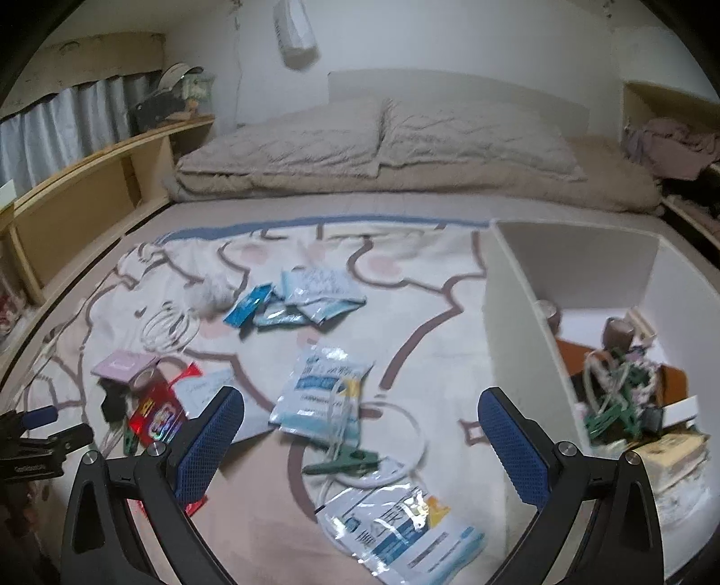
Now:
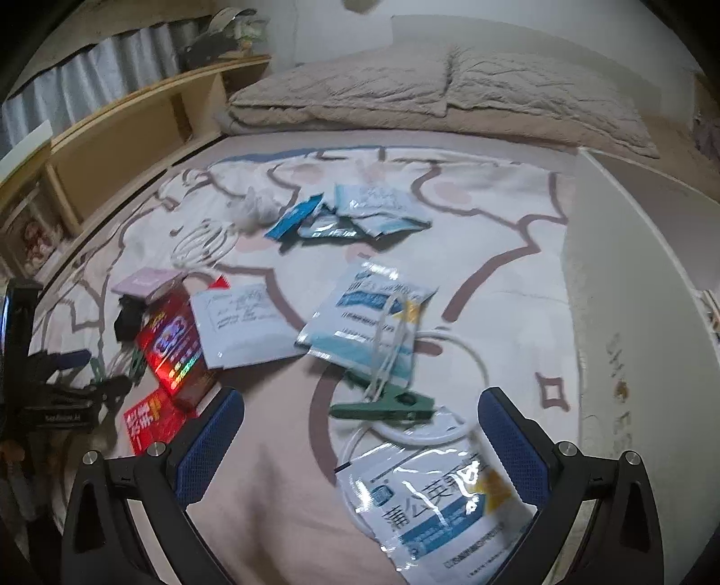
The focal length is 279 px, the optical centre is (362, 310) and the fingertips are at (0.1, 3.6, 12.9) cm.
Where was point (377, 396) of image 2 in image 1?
[335, 456]
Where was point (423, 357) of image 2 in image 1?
[367, 421]
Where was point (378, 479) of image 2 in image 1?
[347, 514]
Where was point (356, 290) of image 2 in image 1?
[309, 374]
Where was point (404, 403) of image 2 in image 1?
[357, 458]
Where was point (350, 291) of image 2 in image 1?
[304, 375]
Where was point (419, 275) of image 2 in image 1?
[358, 353]
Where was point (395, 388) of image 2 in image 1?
[348, 448]
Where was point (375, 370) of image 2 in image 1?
[331, 436]
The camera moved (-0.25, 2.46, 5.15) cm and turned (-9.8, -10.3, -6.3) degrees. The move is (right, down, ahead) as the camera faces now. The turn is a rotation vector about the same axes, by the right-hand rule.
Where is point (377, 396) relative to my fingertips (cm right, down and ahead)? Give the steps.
In image 1: (335, 456)
Lens distortion: too large to triangulate
Depth by eye ≈ 13.6 cm
Right of the camera = (x − centre x) × depth ÷ focal length = (377 − 362) × 13.6 ÷ 279 = 0.7 cm
Down from the camera = (y − centre y) × depth ÷ focal length = (396 − 310) × 13.6 ÷ 279 = 4.2 cm
From the fingertips = (right, down, depth) − fingertips = (0.7, 4.2, 13.6) − (0.1, 3.6, 12.9) = (0.6, 0.6, 0.7) cm
Between the fingers? yes
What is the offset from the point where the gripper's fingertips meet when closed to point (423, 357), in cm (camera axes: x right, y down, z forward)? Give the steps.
In image 1: (367, 421)
Lens distortion: too large to triangulate
Depth by eye ≈ 16.8 cm
Right of the camera = (x − centre x) × depth ÷ focal length = (423 − 362) × 16.8 ÷ 279 = 3.7 cm
Down from the camera = (y − centre y) × depth ÷ focal length = (357 − 310) × 16.8 ÷ 279 = 2.8 cm
From the fingertips = (right, down, depth) − fingertips = (3.7, 2.8, 16.8) − (0.1, 3.6, 12.9) = (3.6, -0.8, 3.9) cm
Between the fingers? no
